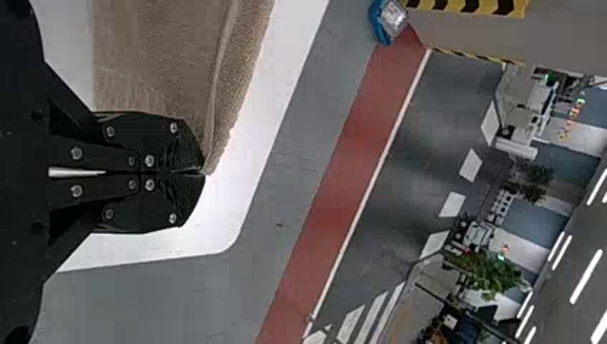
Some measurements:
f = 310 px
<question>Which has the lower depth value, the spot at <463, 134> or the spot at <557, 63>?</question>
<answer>the spot at <557, 63></answer>
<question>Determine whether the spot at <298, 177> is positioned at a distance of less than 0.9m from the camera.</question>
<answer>nope</answer>
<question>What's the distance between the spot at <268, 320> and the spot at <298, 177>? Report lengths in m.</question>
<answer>1.34m</answer>
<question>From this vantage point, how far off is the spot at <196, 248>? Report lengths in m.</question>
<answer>0.55m</answer>
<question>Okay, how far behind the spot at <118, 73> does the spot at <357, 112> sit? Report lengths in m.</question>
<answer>2.09m</answer>
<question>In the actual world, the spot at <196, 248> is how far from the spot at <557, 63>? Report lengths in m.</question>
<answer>2.64m</answer>
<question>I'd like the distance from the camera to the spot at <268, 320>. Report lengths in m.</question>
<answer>2.62m</answer>
